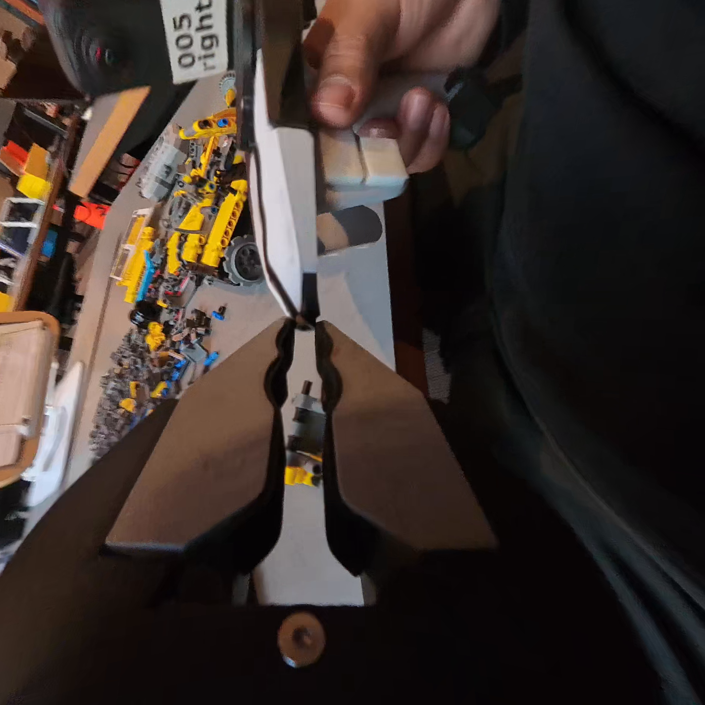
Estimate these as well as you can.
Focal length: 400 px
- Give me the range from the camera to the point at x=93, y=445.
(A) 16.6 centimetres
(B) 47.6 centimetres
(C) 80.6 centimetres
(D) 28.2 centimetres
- (B)
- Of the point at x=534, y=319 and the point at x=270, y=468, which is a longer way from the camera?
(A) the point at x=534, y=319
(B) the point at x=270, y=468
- (A)
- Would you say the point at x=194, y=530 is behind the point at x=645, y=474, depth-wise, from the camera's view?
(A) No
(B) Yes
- (A)
